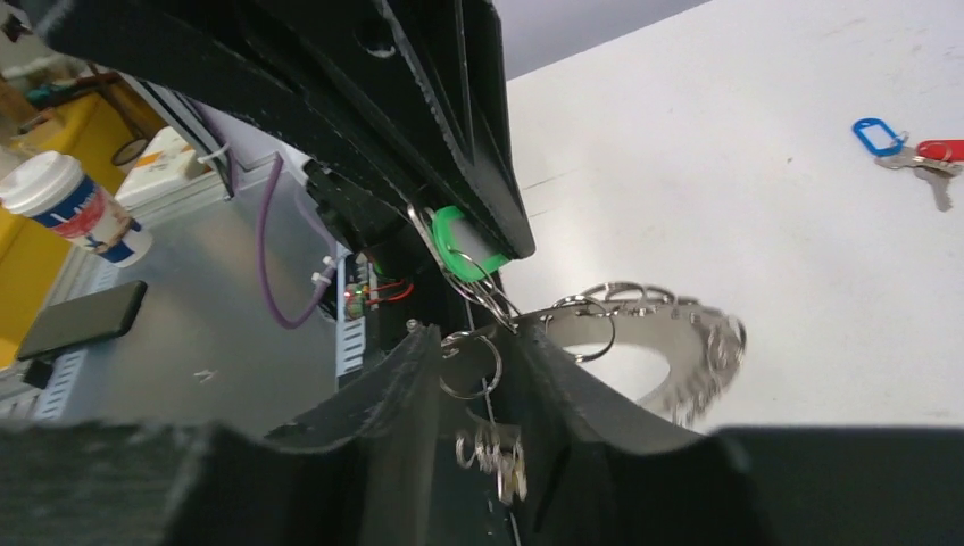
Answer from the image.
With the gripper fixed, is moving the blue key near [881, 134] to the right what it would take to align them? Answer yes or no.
no

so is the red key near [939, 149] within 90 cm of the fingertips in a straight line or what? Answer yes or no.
yes

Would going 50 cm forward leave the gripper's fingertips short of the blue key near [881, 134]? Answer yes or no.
no

